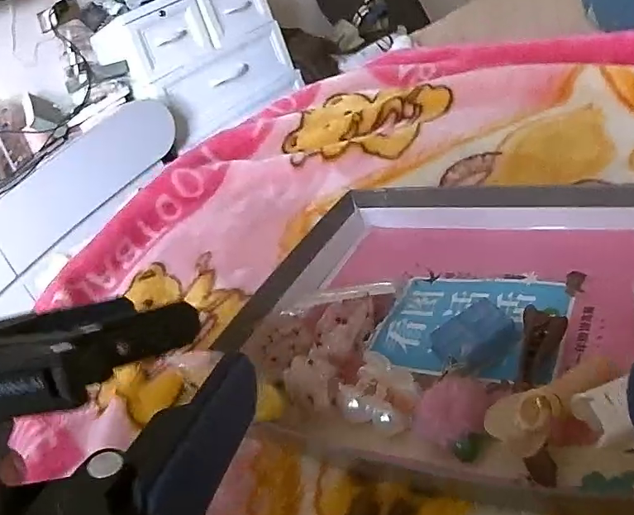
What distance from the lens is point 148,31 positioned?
133.5 cm

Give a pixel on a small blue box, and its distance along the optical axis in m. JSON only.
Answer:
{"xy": [476, 335], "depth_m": 0.269}

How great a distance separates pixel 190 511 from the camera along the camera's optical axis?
0.280 feet

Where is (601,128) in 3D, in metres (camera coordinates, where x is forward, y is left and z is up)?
(0.439, -0.281, 0.130)

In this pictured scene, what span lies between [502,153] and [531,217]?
14.2cm

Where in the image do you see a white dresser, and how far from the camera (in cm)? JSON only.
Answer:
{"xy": [199, 45], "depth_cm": 146.0}

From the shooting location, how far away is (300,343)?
0.323 m

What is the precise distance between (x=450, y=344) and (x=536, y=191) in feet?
0.490

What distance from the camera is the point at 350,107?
0.700 metres

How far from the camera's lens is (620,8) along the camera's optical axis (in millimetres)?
577

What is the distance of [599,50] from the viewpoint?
512 mm

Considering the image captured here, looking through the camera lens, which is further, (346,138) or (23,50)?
(23,50)

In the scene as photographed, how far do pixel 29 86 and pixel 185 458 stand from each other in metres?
1.645

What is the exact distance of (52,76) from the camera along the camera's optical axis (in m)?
1.397

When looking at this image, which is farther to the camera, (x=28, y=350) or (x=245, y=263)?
(x=245, y=263)

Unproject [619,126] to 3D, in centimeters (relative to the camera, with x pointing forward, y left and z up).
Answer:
(42.4, -29.4, 12.9)

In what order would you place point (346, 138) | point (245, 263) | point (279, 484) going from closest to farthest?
point (279, 484) → point (245, 263) → point (346, 138)

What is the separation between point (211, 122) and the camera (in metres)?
1.517

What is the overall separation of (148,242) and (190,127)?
95.6 cm

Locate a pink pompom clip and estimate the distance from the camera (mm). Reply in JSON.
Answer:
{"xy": [449, 402], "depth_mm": 235}
